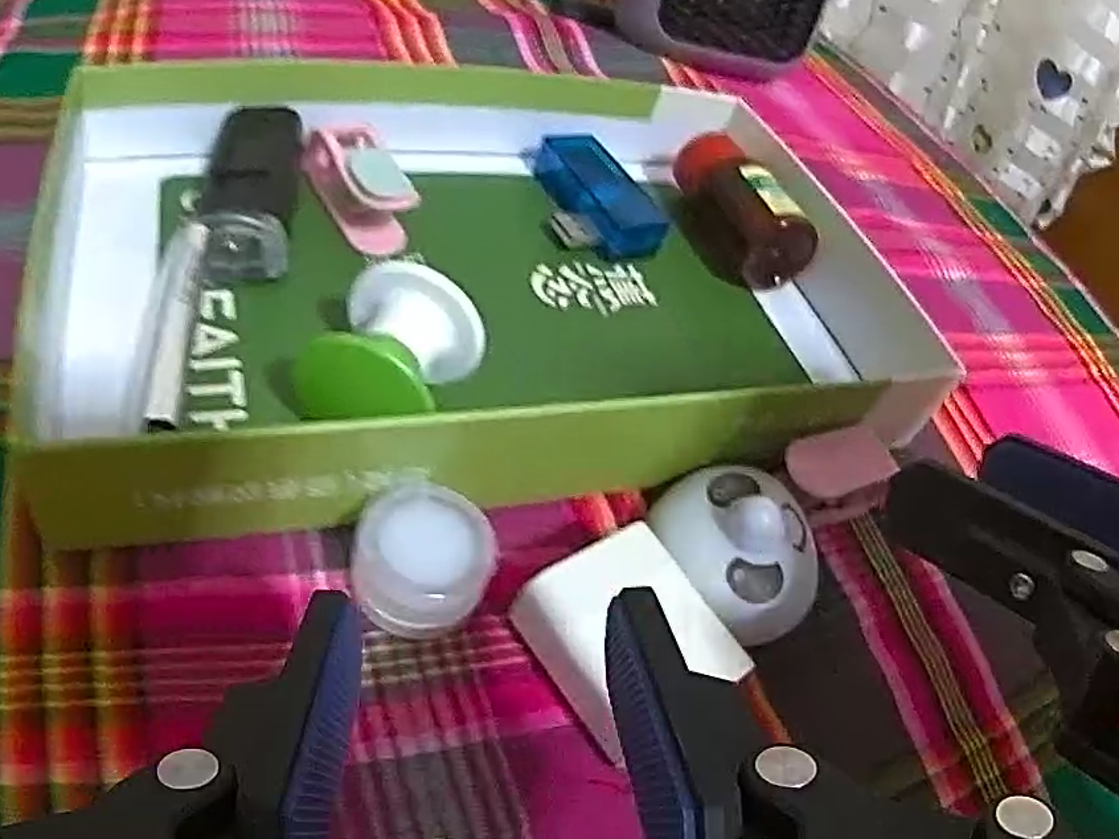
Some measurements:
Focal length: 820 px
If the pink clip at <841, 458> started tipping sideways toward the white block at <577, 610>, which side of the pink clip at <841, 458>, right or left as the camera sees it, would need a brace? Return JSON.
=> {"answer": "left"}
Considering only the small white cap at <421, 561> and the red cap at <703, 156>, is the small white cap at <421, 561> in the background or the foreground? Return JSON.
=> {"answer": "the foreground"}
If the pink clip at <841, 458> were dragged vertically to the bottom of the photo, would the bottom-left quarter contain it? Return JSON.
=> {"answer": "no"}
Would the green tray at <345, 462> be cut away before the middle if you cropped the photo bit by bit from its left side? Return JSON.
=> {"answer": "yes"}
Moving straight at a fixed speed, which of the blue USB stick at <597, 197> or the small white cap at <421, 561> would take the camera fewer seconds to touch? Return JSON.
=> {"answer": "the small white cap"}
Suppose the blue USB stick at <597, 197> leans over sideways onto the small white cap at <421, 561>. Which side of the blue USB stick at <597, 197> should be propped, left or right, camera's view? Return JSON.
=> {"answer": "left"}
